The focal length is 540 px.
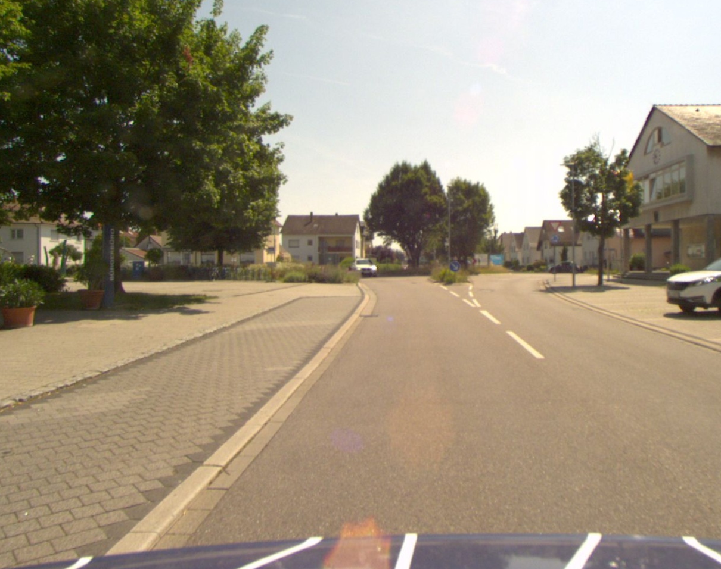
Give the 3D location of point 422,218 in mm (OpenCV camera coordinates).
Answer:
(5774, -5953, 48206)

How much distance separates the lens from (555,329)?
463 inches

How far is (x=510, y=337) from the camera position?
10599 millimetres

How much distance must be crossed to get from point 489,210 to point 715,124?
23.1 metres

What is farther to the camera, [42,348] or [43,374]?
[42,348]

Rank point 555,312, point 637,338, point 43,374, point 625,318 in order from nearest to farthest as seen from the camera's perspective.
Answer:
point 43,374
point 637,338
point 625,318
point 555,312

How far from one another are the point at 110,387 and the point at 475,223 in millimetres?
43845

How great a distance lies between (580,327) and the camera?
1222 centimetres

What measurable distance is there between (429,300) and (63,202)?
11.6 metres

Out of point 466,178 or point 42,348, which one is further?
point 466,178

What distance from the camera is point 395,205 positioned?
162 ft

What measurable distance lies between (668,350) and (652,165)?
29619mm

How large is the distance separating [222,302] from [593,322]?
11.5 m

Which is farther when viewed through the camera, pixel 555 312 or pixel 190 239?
pixel 190 239

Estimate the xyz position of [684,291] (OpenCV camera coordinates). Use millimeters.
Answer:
(8315, 186, 13131)

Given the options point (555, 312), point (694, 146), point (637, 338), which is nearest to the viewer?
point (637, 338)

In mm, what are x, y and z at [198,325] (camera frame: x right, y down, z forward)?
(-3594, 901, 12770)

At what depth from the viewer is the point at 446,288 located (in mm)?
25394

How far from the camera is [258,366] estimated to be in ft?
27.9

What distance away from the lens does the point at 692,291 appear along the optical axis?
12820 millimetres

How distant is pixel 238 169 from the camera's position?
18.5m

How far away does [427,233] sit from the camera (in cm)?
5281

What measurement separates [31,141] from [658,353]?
15.7 metres
